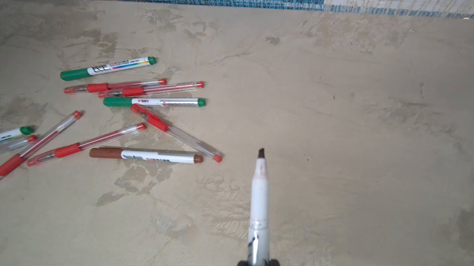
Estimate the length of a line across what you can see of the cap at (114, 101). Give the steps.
Actual size ~ 4.0 cm
Opposite edges: (103, 101), (131, 102)
Size in the image = sqrt((131 - 103)**2 + (102 - 101)**2) = 28 px
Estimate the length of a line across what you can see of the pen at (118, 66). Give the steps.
Actual size ~ 14.4 cm
Opposite edges: (60, 77), (155, 60)
Size in the image = sqrt((155 - 60)**2 + (77 - 60)**2) = 97 px
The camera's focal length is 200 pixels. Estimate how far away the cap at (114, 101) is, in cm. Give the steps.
Distance = focal length * actual size / size in the image = 200 * 4.0 / 28 = 28.6 cm
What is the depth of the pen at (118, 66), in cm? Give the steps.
Distance = focal length * actual size / size in the image = 200 * 14.4 / 97 = 29.7 cm
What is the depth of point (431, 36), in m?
0.29
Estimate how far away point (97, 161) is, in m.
0.25
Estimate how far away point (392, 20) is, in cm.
30.6
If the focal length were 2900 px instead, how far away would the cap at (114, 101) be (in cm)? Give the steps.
Distance = focal length * actual size / size in the image = 2900 * 4.0 / 28 = 414.3 cm
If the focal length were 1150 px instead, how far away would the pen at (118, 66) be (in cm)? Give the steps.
Distance = focal length * actual size / size in the image = 1150 * 14.4 / 97 = 170.7 cm
